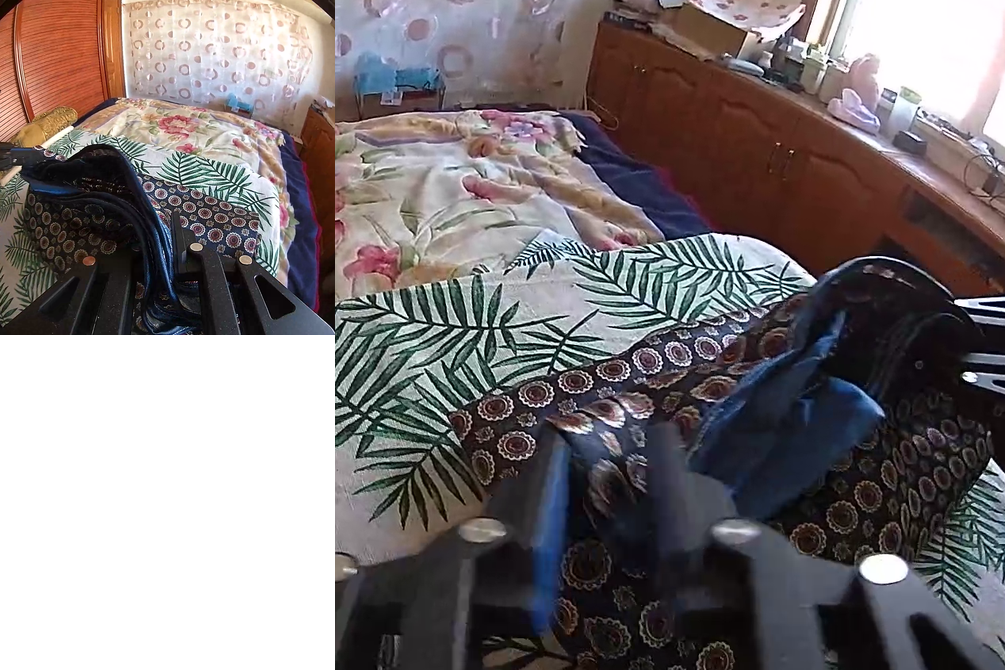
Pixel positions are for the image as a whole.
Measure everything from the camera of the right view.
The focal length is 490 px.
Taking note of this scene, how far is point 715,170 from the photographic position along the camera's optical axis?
1.61 metres

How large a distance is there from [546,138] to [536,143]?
0.05 meters

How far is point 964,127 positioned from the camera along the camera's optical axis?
4.363 ft

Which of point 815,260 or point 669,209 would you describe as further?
point 815,260

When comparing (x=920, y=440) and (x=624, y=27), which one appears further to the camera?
(x=624, y=27)

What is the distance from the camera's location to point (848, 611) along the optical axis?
68 mm

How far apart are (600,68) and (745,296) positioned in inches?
74.59

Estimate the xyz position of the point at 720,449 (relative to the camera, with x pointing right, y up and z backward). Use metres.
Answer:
(0.017, -0.038, -0.161)

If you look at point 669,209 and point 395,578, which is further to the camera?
point 669,209

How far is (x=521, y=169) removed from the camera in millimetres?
979

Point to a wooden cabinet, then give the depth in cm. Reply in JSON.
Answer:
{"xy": [782, 144], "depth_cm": 139.4}

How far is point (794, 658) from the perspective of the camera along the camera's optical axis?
0.05 meters

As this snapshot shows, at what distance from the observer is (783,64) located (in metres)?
1.55

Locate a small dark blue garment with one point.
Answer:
(782, 413)

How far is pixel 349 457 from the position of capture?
178 mm

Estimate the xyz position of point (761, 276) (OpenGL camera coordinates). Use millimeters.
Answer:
(76, 48, -401)

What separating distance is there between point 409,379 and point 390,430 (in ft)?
0.10

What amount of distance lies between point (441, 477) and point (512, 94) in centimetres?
195.4

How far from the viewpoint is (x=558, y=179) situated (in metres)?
0.97
